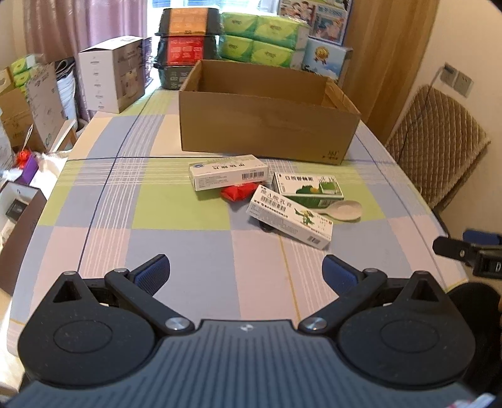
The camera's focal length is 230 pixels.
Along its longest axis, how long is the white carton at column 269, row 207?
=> Approx. 4.9 inches
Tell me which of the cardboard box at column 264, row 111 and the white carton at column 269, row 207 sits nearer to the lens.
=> The white carton
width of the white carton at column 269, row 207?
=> Approx. 1.8 inches
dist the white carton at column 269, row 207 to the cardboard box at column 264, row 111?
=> Approx. 6.9 inches
